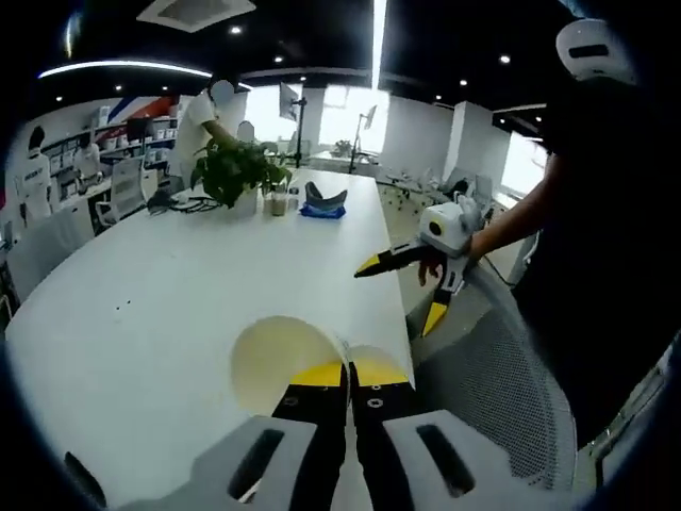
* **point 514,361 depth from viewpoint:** 21.3 cm
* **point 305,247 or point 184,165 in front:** point 305,247
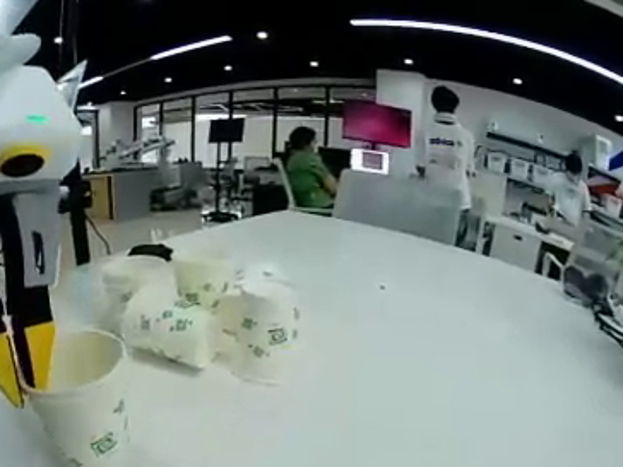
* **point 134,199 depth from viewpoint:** 360.9 cm
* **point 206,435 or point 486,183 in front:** point 206,435
